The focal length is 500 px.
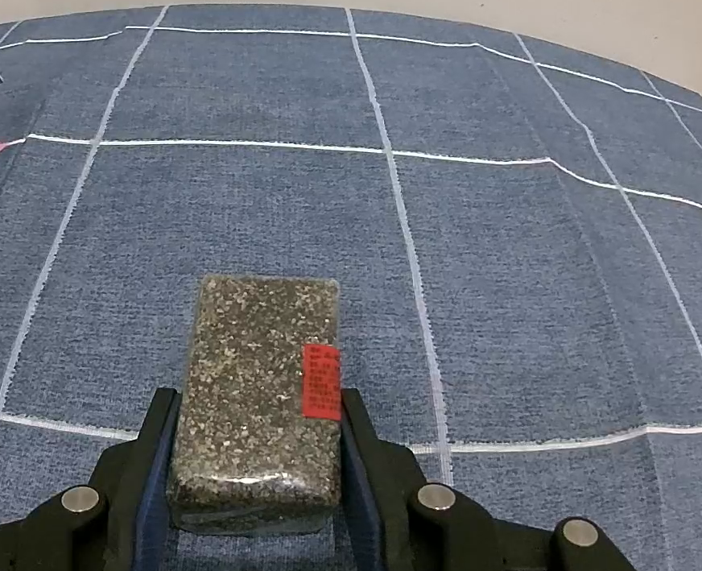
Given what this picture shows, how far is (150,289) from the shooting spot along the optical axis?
14.4cm

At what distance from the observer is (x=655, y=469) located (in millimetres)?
130

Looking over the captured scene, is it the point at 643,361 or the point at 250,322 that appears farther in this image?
the point at 643,361

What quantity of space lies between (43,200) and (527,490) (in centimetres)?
19.2

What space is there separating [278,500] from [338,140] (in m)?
0.154

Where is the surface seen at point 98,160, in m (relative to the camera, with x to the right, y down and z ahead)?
(-0.101, -0.051, 0.178)

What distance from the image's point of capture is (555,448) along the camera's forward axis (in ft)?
0.431

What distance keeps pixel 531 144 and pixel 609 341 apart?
11.0cm

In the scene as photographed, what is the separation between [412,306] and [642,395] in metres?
0.088

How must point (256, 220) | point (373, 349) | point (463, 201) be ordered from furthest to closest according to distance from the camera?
1. point (463, 201)
2. point (256, 220)
3. point (373, 349)

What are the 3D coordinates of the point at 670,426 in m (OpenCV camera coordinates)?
(0.113, 0.047, 0.141)

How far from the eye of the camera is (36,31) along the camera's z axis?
10.09 inches

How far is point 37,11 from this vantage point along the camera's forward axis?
0.272 meters

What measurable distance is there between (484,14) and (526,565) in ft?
1.144

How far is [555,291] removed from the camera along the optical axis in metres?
0.169

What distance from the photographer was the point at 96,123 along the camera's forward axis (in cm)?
19.3

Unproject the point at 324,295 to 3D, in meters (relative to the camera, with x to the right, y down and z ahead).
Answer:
(-0.007, 0.002, 0.120)

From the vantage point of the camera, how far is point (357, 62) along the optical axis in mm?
253

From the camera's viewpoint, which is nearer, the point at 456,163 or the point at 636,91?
the point at 456,163

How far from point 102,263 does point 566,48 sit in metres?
0.353

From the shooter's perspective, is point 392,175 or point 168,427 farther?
point 392,175

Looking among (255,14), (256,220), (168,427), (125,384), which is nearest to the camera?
(168,427)

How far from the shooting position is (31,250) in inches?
5.75
